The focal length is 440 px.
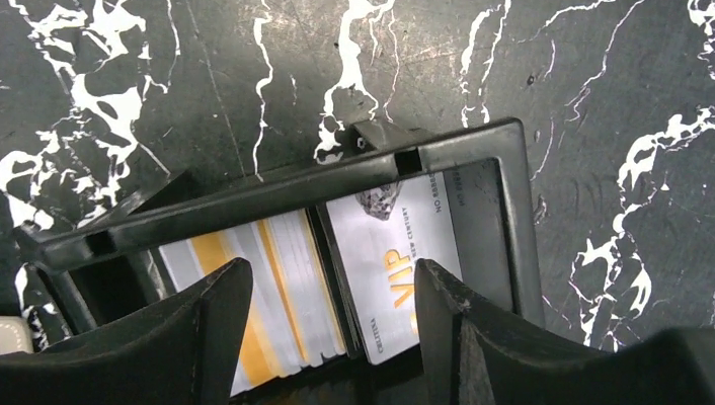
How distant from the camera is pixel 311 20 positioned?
0.184m

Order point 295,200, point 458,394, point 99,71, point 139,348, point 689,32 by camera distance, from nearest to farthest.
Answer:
point 139,348, point 458,394, point 295,200, point 99,71, point 689,32

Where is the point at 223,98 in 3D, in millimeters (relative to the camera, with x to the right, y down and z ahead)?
(-58, -44, 189)

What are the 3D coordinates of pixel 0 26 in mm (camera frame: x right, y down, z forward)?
(-141, -69, 172)

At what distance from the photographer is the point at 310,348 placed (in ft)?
0.667

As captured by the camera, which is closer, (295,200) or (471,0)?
(295,200)

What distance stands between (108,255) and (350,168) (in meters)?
0.072

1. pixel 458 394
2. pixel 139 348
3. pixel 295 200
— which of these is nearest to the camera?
pixel 139 348

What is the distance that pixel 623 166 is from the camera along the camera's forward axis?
219 millimetres

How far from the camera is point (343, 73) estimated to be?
192 mm

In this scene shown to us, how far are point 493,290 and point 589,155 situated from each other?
3.77 inches

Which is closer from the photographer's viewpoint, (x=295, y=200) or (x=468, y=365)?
(x=468, y=365)

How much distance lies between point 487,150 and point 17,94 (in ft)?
0.614

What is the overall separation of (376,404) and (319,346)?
0.037 m

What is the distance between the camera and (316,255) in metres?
0.191

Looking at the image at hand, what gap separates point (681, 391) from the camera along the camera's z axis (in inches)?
1.40

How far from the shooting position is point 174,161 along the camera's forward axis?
19.3cm

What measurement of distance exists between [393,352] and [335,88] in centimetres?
12.1

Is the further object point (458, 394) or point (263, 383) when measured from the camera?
point (263, 383)

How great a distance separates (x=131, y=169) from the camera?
0.192 m

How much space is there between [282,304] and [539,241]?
13.3cm

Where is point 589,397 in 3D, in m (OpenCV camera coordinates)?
(0.026, 0.021, 0.047)

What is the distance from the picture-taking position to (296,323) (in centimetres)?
19.9
